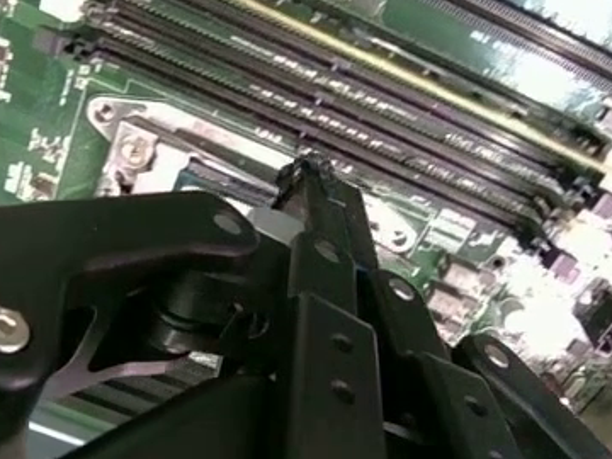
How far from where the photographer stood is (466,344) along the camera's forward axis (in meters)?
0.12

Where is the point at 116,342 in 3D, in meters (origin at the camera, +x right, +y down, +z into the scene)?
(-0.030, 0.018, 0.103)

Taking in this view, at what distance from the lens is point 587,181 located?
184 millimetres

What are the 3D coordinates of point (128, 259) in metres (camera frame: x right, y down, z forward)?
(-0.025, 0.004, 0.092)

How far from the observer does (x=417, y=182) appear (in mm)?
197

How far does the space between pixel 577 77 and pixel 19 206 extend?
151 mm

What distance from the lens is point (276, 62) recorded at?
0.596 feet

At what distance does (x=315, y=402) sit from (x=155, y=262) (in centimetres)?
3.3

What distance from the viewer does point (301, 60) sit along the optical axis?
0.592 ft

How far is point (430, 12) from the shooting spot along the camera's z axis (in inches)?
7.02

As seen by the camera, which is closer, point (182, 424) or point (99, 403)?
point (182, 424)

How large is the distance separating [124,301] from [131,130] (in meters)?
0.09

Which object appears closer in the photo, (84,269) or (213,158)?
(84,269)

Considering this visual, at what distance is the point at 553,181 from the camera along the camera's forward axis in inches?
7.67

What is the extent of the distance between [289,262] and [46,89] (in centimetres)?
11.3

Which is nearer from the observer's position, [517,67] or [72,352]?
[72,352]

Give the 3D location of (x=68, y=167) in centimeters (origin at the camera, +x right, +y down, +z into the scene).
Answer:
(-7.1, -1.9, 20.0)

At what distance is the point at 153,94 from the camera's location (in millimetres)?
190

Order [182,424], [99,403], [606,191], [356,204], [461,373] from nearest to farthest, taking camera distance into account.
[182,424] → [461,373] → [356,204] → [606,191] → [99,403]

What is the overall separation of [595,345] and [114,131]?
0.16 metres

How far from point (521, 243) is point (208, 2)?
110 millimetres

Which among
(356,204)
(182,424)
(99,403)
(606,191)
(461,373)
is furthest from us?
(99,403)

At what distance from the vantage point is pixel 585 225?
7.35 inches
